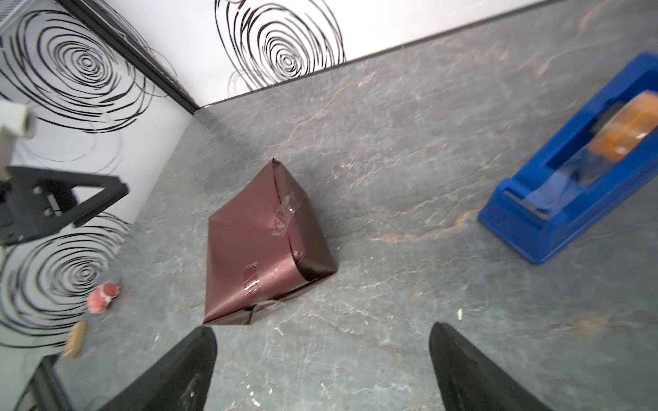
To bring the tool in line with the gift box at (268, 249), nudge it left.
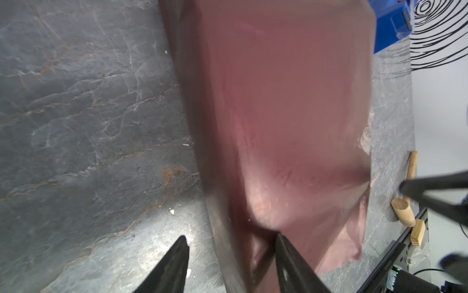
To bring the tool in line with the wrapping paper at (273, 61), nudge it right.
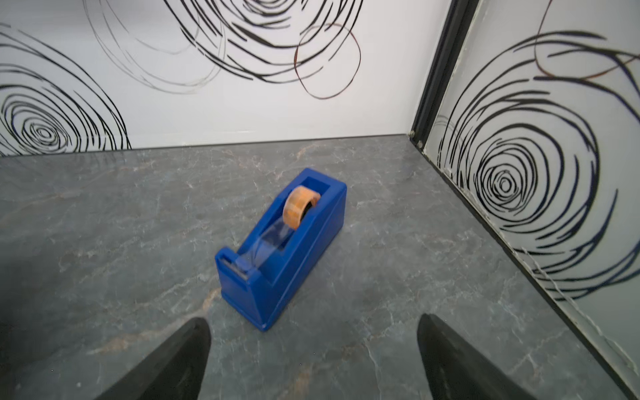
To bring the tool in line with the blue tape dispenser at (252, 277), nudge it left.
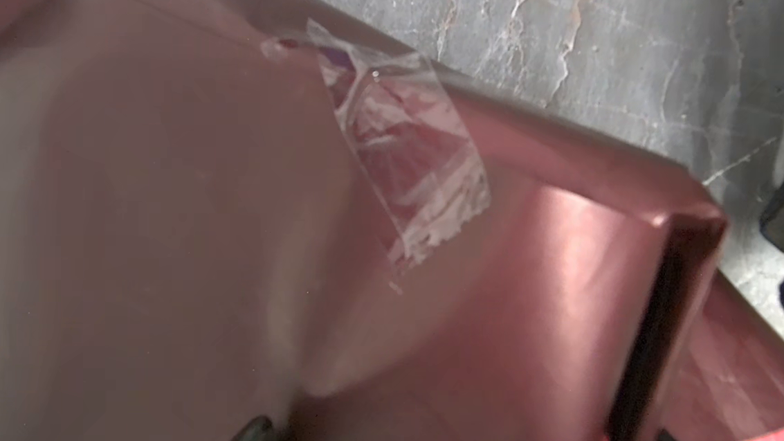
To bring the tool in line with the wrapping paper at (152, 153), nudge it left.
